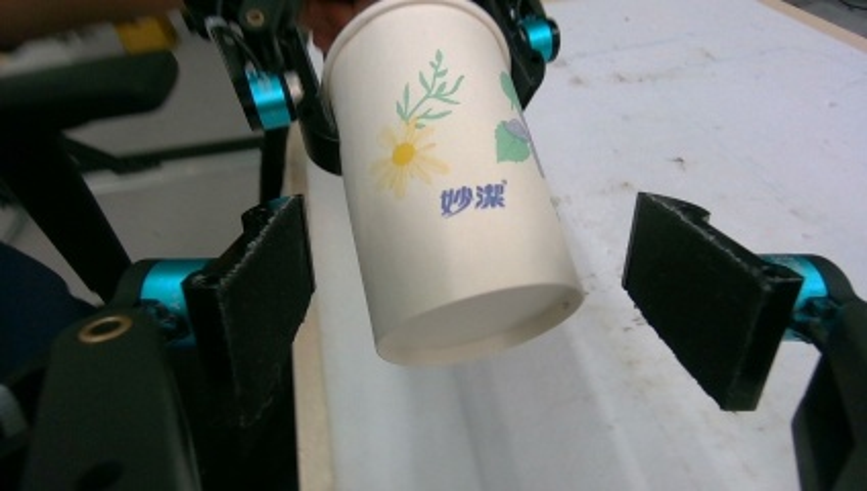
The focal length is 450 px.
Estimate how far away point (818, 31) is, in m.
0.433
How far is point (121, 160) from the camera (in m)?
1.309
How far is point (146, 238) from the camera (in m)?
1.161
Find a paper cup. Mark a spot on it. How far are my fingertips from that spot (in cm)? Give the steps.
Where the fingertips would meet: at (468, 270), depth ~ 11.2 cm
Paper cup: at (471, 279), depth ~ 9.2 cm
Forward = object depth - fingertip depth = 9.2 - 11.2 = -2.0 cm
Right of the fingertips ~ -0.1 cm
Down from the fingertips ~ 0.1 cm
Distance = sqrt(forward**2 + right**2 + down**2) = sqrt((-2.0)**2 + (-0.1)**2 + 0.1**2) = 2.0 cm
